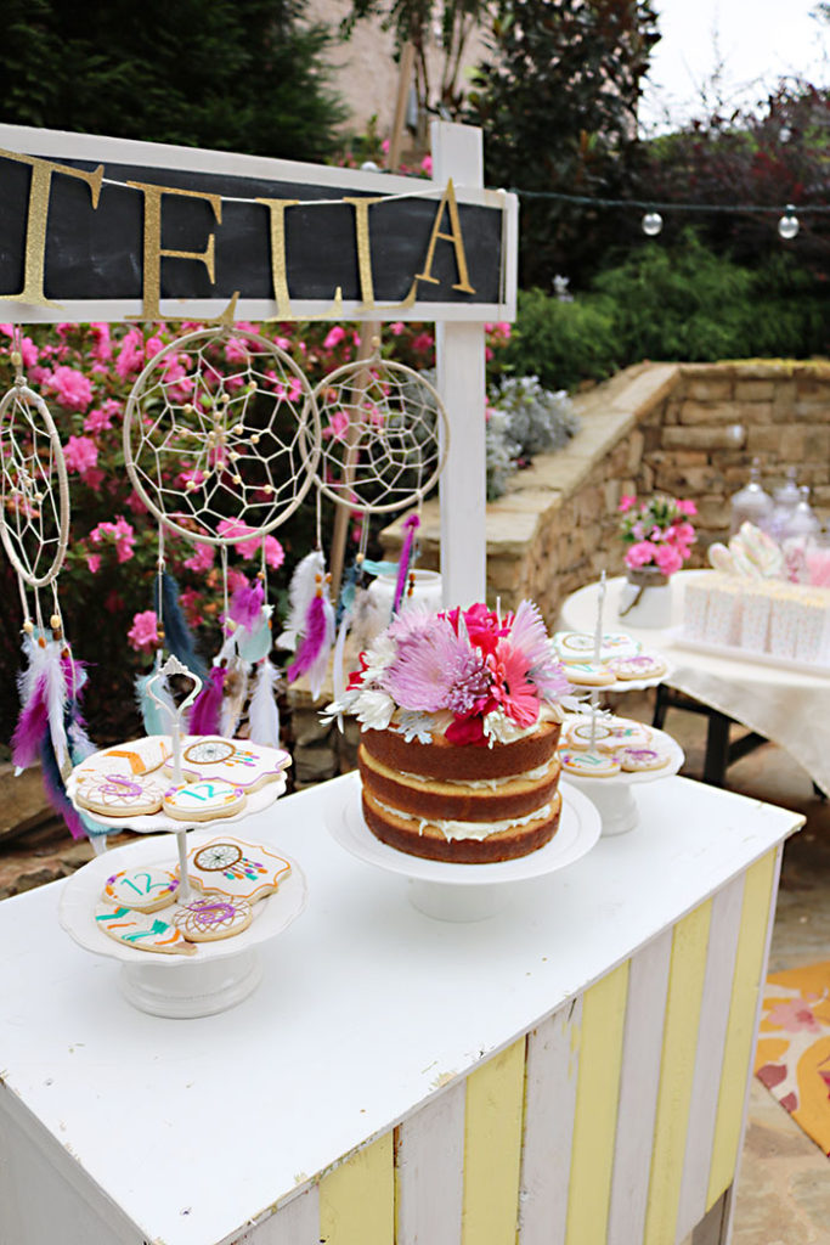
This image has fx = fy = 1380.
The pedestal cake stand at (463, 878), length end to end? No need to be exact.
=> 0.3 meters.
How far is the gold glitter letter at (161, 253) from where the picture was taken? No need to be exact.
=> 1.5 meters.
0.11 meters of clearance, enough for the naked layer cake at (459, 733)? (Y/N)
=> N.
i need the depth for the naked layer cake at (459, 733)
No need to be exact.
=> 1.4 meters.
